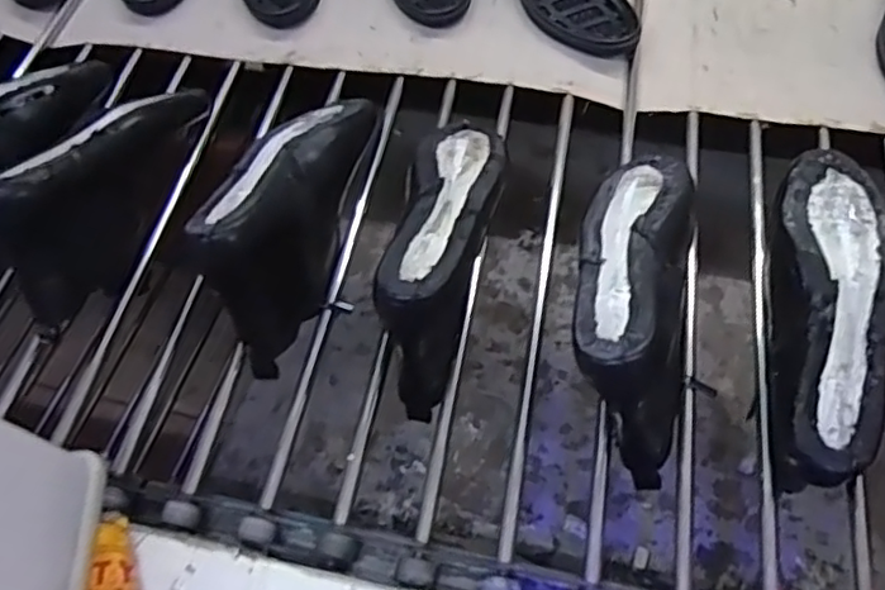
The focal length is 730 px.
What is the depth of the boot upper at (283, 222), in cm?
60.2
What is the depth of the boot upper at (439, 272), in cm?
58.0
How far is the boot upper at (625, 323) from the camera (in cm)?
54.9
